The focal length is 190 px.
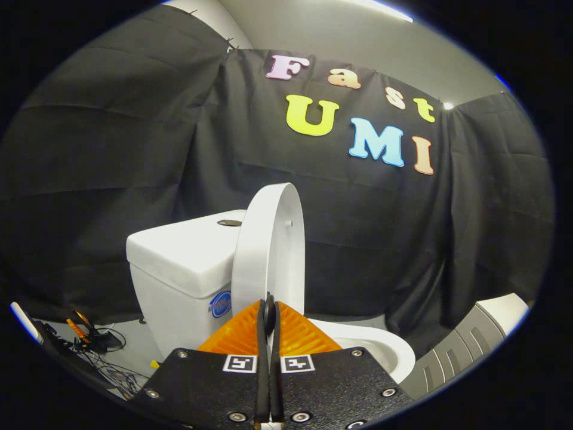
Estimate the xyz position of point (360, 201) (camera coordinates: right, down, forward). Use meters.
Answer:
(0.434, -0.091, 1.072)

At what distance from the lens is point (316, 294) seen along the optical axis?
1125 millimetres

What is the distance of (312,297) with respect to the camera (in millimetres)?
1128

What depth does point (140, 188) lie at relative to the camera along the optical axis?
71.6 centimetres

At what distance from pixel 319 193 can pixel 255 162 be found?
16.37 inches

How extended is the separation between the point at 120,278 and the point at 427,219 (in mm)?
1839

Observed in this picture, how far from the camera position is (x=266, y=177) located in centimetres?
106.9

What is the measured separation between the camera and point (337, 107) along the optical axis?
3.447 ft

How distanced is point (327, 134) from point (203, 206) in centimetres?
88.4

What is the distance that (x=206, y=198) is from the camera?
1008 mm

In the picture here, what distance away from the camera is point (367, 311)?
1.14 m

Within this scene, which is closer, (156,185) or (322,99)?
(156,185)

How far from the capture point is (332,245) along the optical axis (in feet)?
3.60

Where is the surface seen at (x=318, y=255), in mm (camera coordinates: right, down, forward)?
(191, 276, 1106)

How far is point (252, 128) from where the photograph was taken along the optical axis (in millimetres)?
1035

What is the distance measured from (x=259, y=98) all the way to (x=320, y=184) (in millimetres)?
756

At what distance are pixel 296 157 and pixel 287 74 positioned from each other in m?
0.79

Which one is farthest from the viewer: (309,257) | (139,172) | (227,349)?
(309,257)

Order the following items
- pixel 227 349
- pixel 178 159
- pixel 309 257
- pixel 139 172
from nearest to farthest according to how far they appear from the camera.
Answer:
pixel 227 349, pixel 139 172, pixel 178 159, pixel 309 257

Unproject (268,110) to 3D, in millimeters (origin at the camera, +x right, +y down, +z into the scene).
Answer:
(-98, -756, 1036)

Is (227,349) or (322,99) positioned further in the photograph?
(322,99)

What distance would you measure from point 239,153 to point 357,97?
0.96m

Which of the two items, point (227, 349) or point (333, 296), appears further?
point (333, 296)
